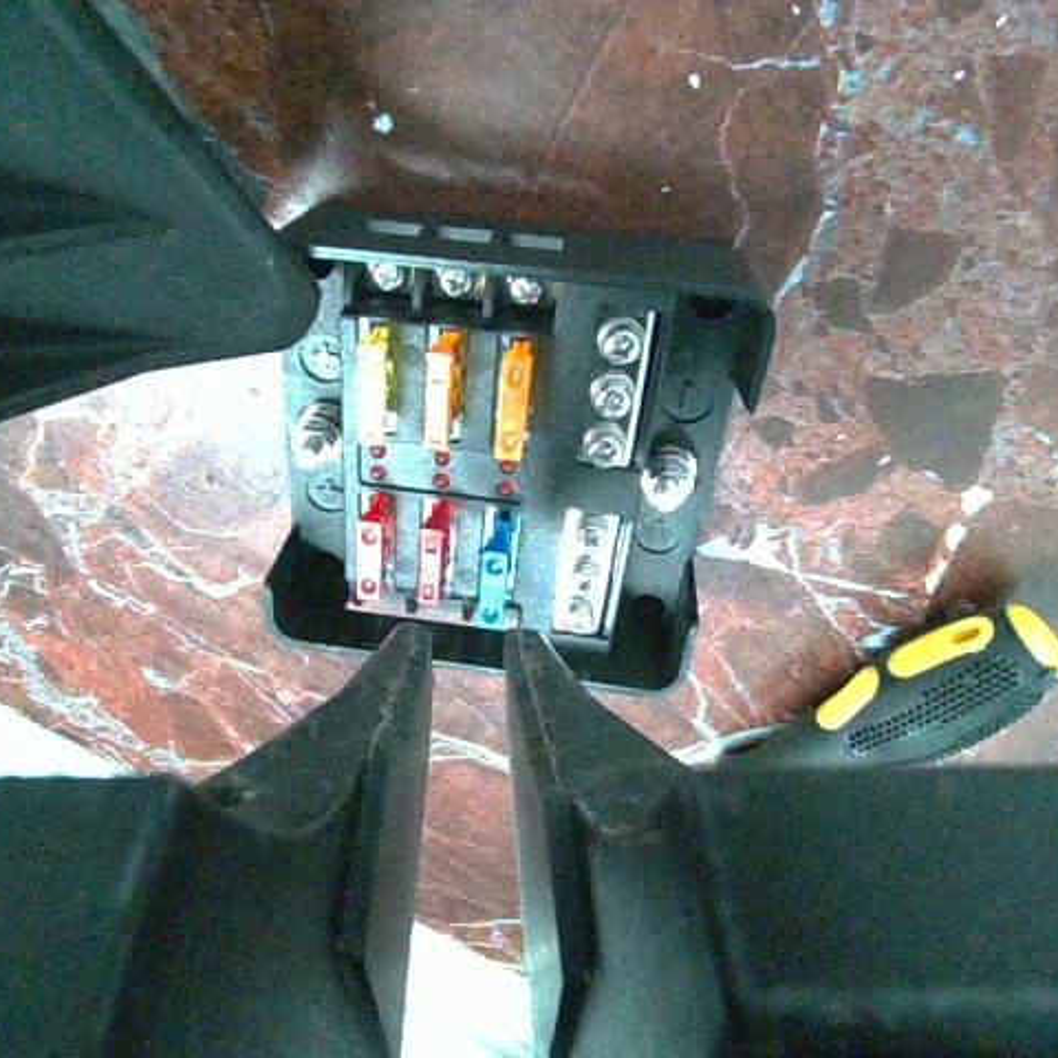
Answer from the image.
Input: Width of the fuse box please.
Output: 8.4 centimetres.
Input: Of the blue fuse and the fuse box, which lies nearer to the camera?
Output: The fuse box.
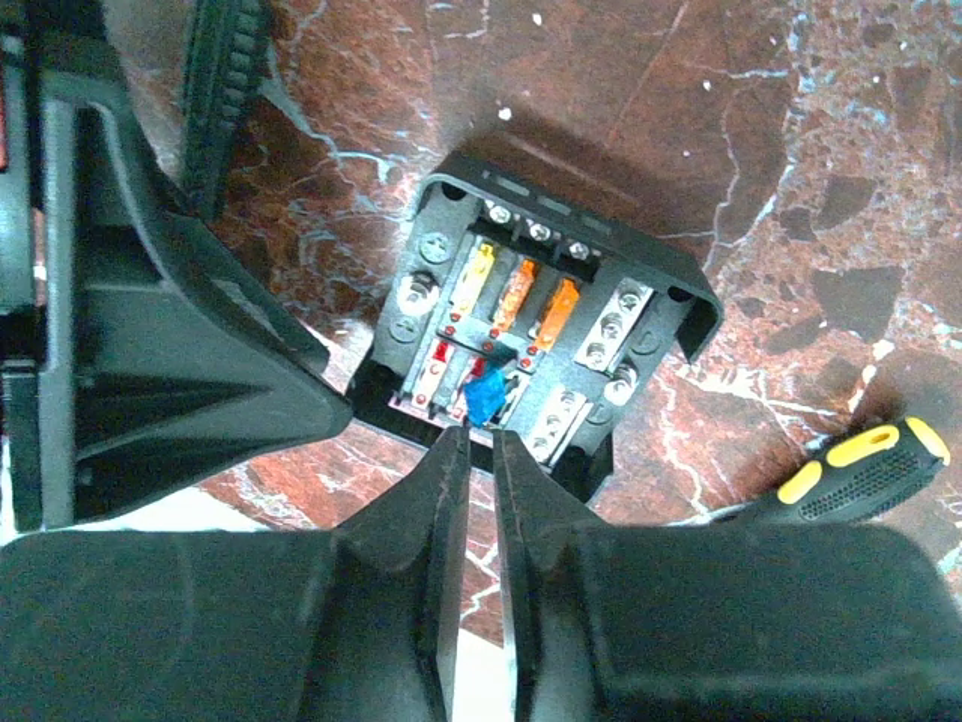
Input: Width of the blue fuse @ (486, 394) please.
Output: 1.3 centimetres.
